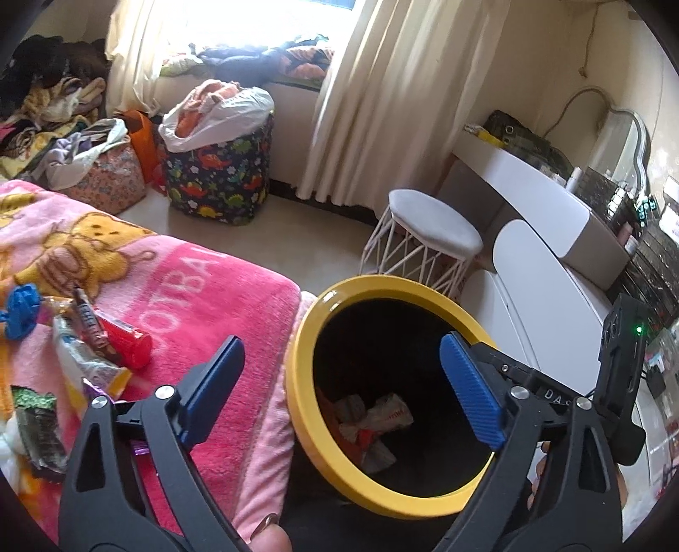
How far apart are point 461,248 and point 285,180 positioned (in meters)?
1.011

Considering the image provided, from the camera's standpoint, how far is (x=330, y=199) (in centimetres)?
137.9

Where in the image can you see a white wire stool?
(429, 237)

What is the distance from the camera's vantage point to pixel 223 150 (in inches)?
33.93

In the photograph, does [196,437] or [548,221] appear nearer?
[196,437]

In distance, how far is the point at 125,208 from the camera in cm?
97.8

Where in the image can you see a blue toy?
(21,309)

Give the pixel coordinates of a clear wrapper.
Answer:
[85,365]

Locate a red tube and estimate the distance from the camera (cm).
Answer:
[127, 340], 15.4 cm

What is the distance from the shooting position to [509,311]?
22.64 inches

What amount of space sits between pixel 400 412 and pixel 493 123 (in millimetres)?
1323

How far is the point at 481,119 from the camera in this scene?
1029mm

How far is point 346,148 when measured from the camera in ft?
3.736

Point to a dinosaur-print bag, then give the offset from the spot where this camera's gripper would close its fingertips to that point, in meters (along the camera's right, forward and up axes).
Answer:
(221,169), offset (-0.471, 0.783, 0.437)

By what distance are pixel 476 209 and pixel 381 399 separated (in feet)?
4.256

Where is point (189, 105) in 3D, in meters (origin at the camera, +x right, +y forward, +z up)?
(-0.607, 0.775, 0.669)

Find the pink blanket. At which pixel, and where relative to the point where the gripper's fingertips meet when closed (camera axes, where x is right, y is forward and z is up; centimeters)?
[204, 288], offset (-14.5, 12.4, 1.5)

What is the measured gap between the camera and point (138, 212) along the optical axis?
1006 mm

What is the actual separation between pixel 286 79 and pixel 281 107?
16.0 cm

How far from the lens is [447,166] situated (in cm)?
119.1

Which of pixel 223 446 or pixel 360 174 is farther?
pixel 360 174

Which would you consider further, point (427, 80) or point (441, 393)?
point (427, 80)

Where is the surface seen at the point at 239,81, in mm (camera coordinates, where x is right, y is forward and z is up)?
(-493, 971, 932)
